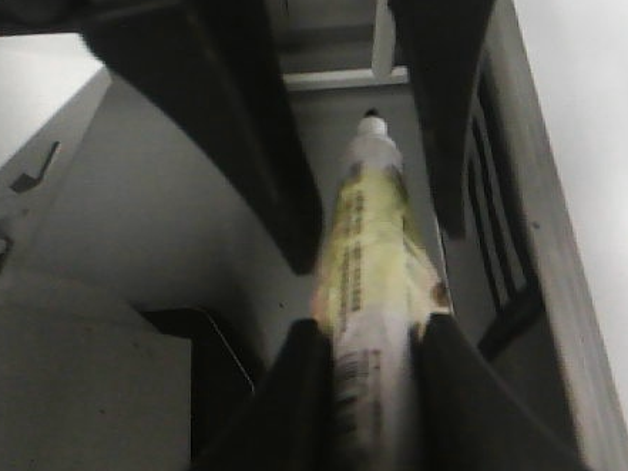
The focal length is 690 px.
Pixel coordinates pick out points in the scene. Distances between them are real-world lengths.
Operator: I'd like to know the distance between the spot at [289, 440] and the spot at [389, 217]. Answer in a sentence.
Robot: That's roughly 2.5 inches.
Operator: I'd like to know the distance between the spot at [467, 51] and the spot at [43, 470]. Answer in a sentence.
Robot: That's roughly 22.9 inches.
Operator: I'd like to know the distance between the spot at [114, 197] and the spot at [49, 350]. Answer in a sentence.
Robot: That's roughly 26.8 inches.
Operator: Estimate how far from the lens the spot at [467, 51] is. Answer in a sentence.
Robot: The camera is 4.6 inches from the spot at [467, 51].
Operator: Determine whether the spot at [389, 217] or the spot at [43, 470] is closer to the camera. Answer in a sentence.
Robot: The nearer one is the spot at [389, 217].
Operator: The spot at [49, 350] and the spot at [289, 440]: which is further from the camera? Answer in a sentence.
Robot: The spot at [49, 350] is further away.
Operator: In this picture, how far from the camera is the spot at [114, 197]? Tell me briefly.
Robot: About 50.8 inches from the camera.
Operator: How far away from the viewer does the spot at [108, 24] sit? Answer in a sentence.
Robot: The depth is 4.5 inches.
